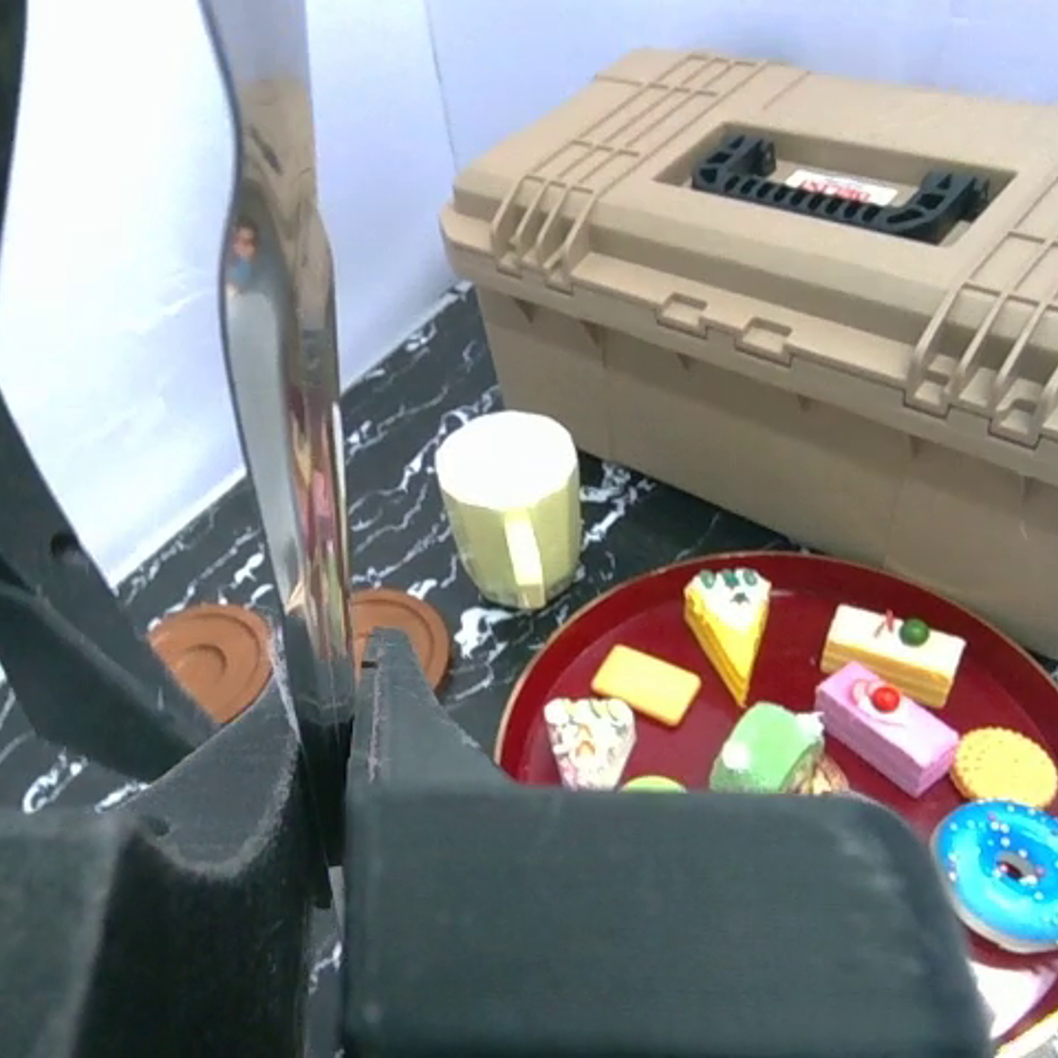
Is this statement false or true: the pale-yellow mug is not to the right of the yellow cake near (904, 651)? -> True.
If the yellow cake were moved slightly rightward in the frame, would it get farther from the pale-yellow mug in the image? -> Yes.
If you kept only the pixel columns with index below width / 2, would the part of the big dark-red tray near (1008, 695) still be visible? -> No.
